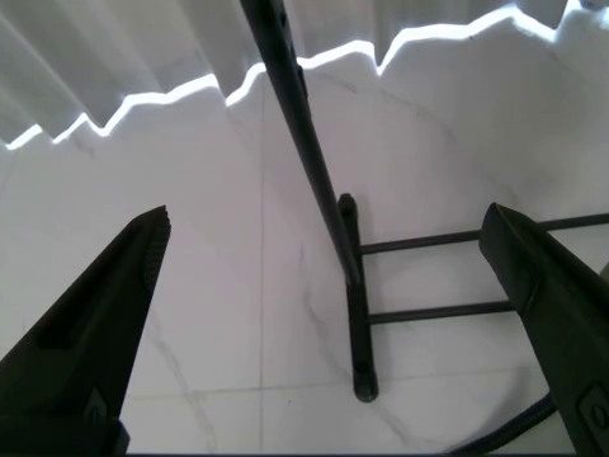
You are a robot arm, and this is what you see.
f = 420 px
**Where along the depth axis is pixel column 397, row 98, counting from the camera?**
approximately 0.977 m

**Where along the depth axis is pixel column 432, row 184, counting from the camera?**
approximately 0.850 m

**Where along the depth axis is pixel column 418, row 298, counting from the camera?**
approximately 0.744 m

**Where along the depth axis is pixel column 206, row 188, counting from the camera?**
approximately 0.965 m

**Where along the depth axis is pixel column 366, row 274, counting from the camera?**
approximately 0.783 m

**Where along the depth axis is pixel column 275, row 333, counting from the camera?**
approximately 0.766 m

